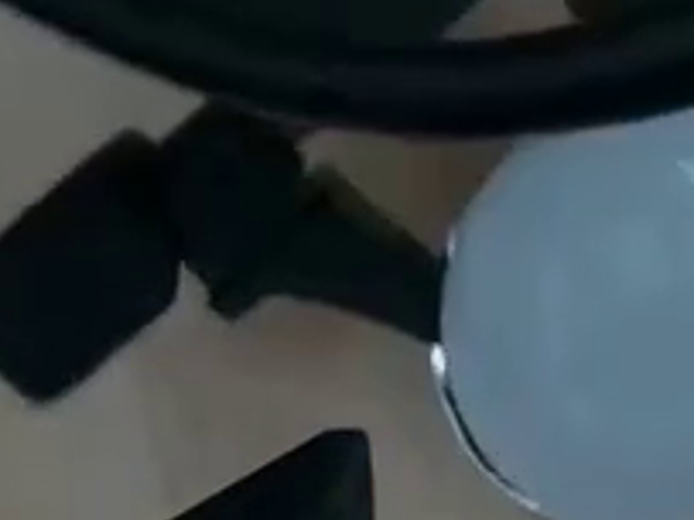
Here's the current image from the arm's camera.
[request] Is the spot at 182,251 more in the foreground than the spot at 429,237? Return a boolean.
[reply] true
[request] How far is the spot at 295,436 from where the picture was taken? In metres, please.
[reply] about 0.280 metres
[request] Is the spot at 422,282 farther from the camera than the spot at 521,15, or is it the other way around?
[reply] the spot at 521,15
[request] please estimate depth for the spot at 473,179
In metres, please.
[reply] about 0.277 metres
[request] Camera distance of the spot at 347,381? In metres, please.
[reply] about 0.278 metres
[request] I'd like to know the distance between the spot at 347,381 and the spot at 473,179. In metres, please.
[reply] about 0.058 metres
